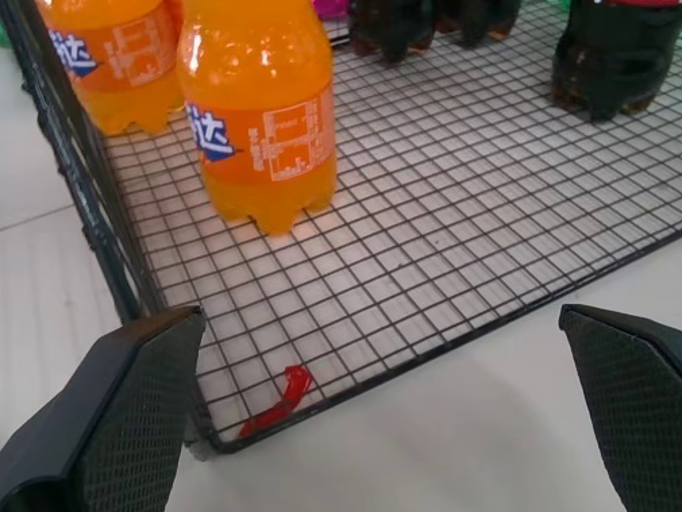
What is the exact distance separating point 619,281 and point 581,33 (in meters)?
0.14

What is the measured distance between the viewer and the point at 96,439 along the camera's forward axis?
6.1cm

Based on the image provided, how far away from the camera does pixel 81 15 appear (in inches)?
10.04

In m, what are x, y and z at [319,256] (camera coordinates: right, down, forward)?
(-0.010, 0.000, 0.236)

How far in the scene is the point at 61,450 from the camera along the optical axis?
0.192ft

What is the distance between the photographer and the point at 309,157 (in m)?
0.22

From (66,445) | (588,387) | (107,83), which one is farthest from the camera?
(107,83)

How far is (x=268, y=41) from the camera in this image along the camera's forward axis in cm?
18.9

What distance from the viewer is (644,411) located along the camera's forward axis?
0.253ft

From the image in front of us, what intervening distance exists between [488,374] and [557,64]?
0.659 ft

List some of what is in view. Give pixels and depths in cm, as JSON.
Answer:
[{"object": "orange soda bottle", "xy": [261, 93], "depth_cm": 19.6}, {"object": "red scrap", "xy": [295, 391], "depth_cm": 18.6}]

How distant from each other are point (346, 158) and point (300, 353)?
12.5 centimetres

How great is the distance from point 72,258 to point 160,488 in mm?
190

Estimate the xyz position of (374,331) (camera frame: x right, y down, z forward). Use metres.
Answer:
(0.013, 0.029, 0.205)

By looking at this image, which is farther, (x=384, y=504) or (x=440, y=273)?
(x=440, y=273)

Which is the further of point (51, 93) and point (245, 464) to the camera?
point (245, 464)

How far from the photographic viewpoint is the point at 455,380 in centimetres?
18.8

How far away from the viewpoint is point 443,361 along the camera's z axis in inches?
7.63
